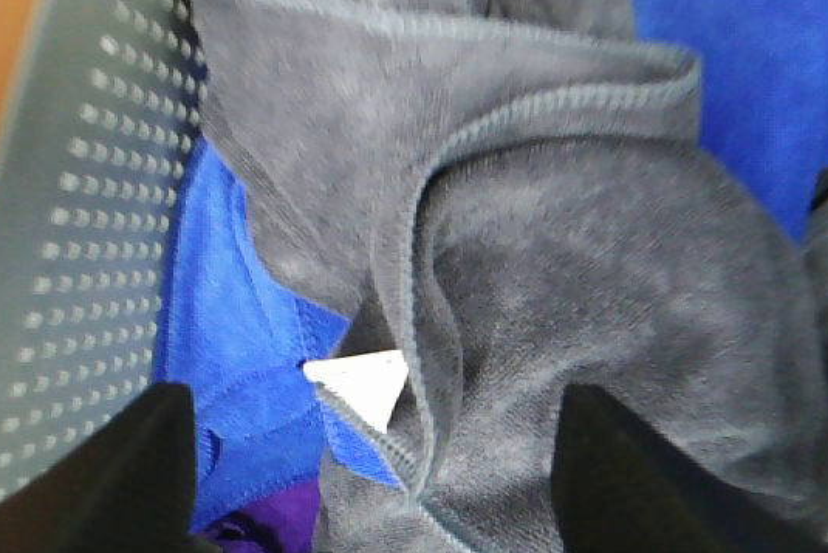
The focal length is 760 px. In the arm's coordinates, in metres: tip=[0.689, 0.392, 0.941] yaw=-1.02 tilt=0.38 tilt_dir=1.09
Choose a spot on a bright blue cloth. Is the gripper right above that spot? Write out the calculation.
Bright blue cloth: pixel (232, 350)
Where the gripper would land: (414, 377)
Gap right in the picture ≈ -0.087 m
Gap up in the picture ≈ -0.019 m, after correcting for the viewing angle (in raw pixels, the point is above the landing spot)
Picture right, in the arm's axes = (cos(yaw), sin(yaw)) = (cos(-1.02), sin(-1.02)) = (0.523, -0.852)
Picture up, in the arm's axes = (-sin(yaw), cos(yaw)) = (0.852, 0.523)
Move = gap right × picture right + gap up × picture up = -0.087 × (0.523, -0.852) + (-0.019) × (0.852, 0.523) = (-0.062, 0.064) m
Target = tip + move = (0.689, 0.392) + (-0.062, 0.064) = (0.627, 0.456) m
Length of the move = √((-0.062)² + 0.064²) = 0.089 m
Lined up (within 0.02 m)? 0.089 ≥ 0.02, so no
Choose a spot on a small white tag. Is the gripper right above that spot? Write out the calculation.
Small white tag: pixel (366, 386)
Where the gripper would land: (414, 377)
Gap right in the picture ≈ -0.016 m
Gap up in the picture ≈ -0.009 m
Picture right, in the arm's axes = (cos(yaw), sin(yaw)) = (cos(-1.02), sin(-1.02)) = (0.523, -0.852)
Picture up, in the arm's axes = (-sin(yaw), cos(yaw)) = (0.852, 0.523)
Move = gap right × picture right + gap up × picture up = -0.016 × (0.523, -0.852) + (-0.009) × (0.852, 0.523) = (-0.016, 0.009) m
Target = tip + move = (0.689, 0.392) + (-0.016, 0.009) = (0.673, 0.401) m
Length of the move = √((-0.016)² + 0.009²) = 0.018 m
Lined up (within 0.02 m)? 0.018 < 0.02, so yes
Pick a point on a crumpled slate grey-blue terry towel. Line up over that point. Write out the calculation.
Crumpled slate grey-blue terry towel: pixel (581, 290)
Where the gripper would land: (414, 377)
Gap right in the picture ≈ 0.038 m
Gap up in the picture ≈ 0.016 m
Picture right, in the arm's axes = (cos(yaw), sin(yaw)) = (cos(-1.02), sin(-1.02)) = (0.523, -0.852)
Picture up, in the arm's axes = (-sin(yaw), cos(yaw)) = (0.852, 0.523)
Move = gap right × picture right + gap up × picture up = 0.038 × (0.523, -0.852) + 0.016 × (0.852, 0.523) = (0.034, -0.024) m
Target = tip + move = (0.689, 0.392) + (0.034, -0.024) = (0.723, 0.368) m
Length of the move = √(0.034² + (-0.024)²) = 0.042 m
Lined up already (within 0.02 m)? 0.042 ≥ 0.02, so no
